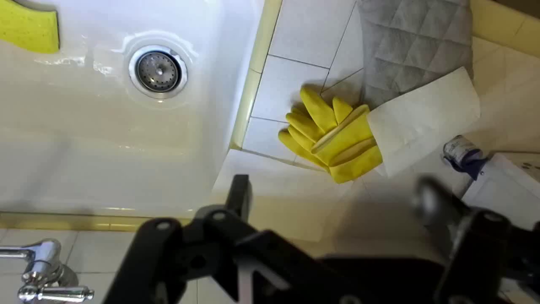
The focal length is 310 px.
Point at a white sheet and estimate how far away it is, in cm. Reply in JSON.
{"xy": [423, 118], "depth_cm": 53.0}
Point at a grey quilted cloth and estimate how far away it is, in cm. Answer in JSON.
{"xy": [415, 46], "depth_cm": 47.5}
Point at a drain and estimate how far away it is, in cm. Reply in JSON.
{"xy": [158, 71], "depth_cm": 63.3}
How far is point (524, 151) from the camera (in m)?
0.702
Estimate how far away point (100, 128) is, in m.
0.665
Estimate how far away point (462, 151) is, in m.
0.626
